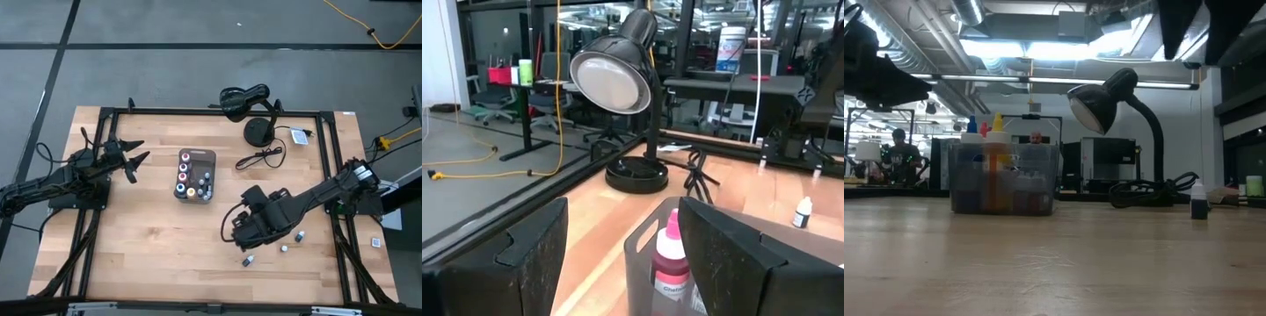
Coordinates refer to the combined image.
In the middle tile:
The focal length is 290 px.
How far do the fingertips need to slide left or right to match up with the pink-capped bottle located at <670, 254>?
4.8cm to the right
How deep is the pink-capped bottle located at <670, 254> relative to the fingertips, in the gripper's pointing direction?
10.2cm
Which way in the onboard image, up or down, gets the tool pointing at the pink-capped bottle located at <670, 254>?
down
